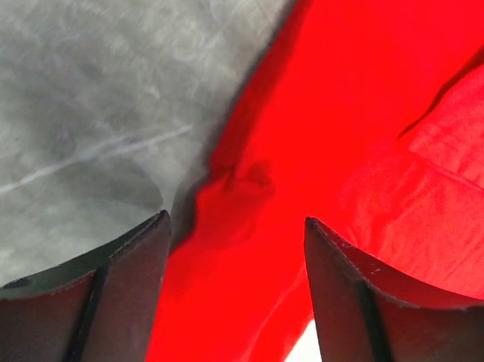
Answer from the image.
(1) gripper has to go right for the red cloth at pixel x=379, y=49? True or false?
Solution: True.
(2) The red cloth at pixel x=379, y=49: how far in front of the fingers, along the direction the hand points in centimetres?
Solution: 5.9
